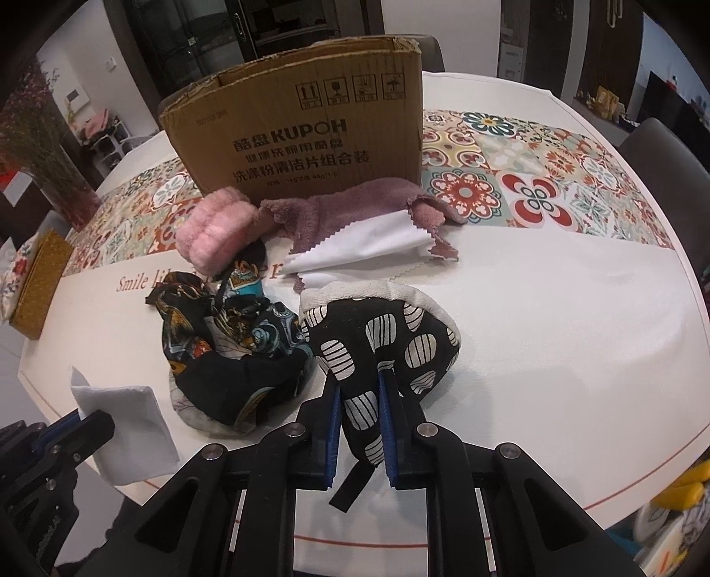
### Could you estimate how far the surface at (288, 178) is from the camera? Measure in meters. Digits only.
0.240

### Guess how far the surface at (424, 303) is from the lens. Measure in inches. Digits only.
4.8

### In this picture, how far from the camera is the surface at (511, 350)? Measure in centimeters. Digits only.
18.4

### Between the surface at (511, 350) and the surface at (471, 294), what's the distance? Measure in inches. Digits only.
2.2

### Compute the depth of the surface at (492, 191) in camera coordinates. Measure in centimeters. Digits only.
26.2

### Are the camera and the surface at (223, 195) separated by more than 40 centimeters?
no

